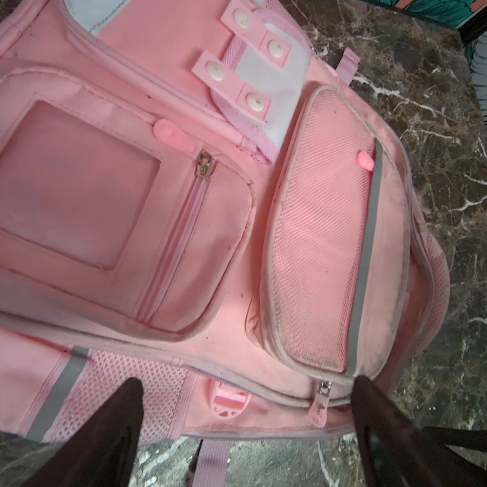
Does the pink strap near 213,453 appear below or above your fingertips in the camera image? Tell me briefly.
In the camera image, the pink strap near 213,453 is below the fingertips.
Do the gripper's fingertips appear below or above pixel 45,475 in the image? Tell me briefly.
The gripper's fingertips appear above pixel 45,475 in the image.
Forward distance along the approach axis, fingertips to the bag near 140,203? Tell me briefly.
Roughly 8.9 cm.
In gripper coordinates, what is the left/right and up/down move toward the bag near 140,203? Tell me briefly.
Go 5.9 cm to the left and 3.2 cm up.
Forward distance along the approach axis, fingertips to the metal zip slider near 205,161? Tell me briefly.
Roughly 11.4 cm.
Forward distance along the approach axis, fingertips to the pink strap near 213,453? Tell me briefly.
Roughly 6.7 cm.
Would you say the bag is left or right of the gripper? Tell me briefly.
For the bag, it's left.
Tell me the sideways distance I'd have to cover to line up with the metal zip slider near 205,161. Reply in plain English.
2.3 cm to the left to line up with the metal zip slider near 205,161.
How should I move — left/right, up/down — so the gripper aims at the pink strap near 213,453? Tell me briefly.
2.5 cm to the left and 16.8 cm down.
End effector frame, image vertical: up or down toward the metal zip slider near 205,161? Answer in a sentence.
Go up to aim at the metal zip slider near 205,161.
